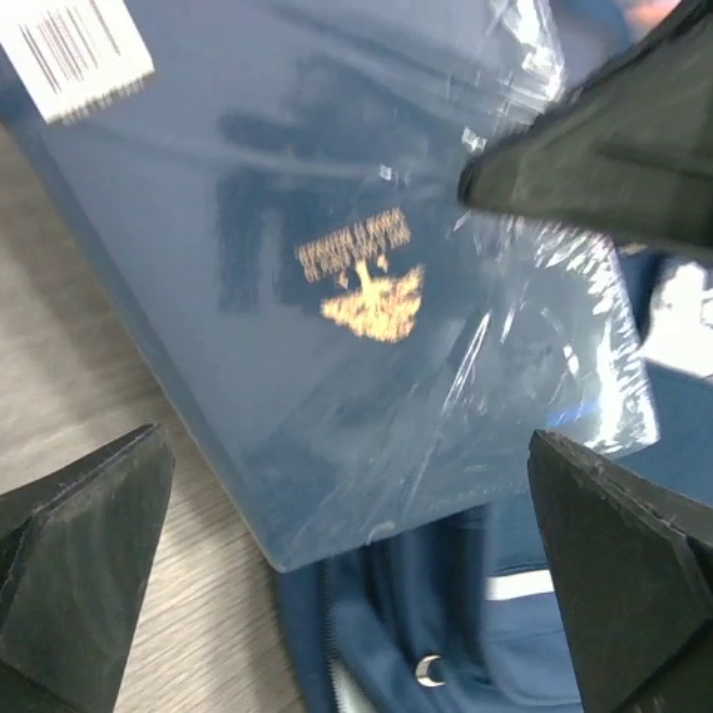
fingers to the barcode label at (73, 43) forward along the gripper's axis (mm) = 90
L/R of the bag at (422, 627) w.r.t. gripper = right
forward reach from the gripper tips to the gold emblem at (375, 311) (mm) = 59
